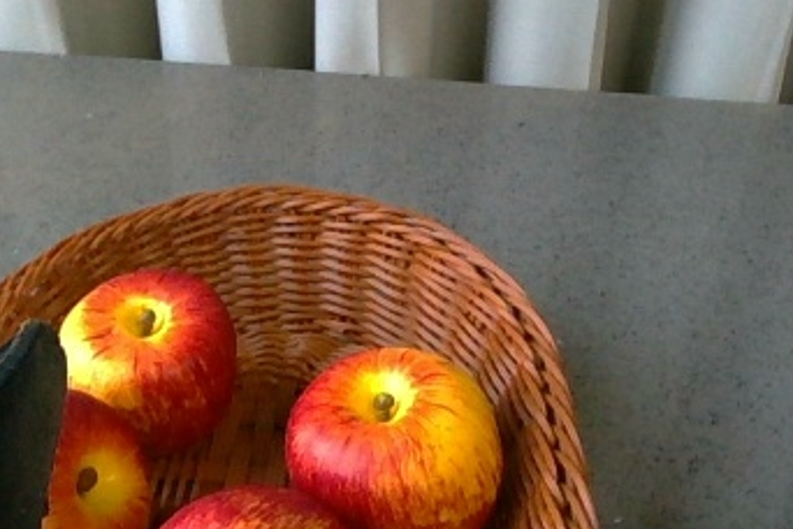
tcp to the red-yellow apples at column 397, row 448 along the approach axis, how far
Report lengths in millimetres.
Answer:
About 128 mm, forward only.
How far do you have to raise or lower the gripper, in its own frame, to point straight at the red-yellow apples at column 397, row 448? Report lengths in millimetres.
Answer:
It's 154 mm down in the gripper's frame.
